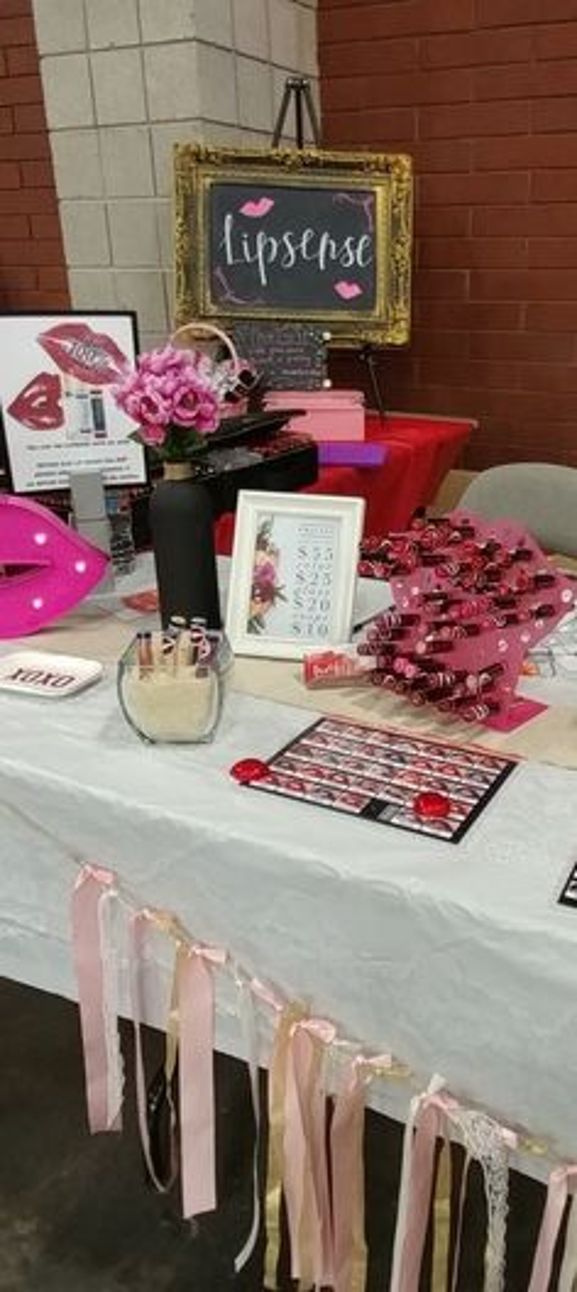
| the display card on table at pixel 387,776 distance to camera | 189.4 centimetres |
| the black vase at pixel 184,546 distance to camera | 224.6 centimetres |
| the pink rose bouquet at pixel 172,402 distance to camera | 212.8 centimetres |
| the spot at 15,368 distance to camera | 261.5 centimetres |
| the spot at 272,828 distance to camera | 180.1 centimetres |
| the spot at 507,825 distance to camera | 178.1 centimetres |
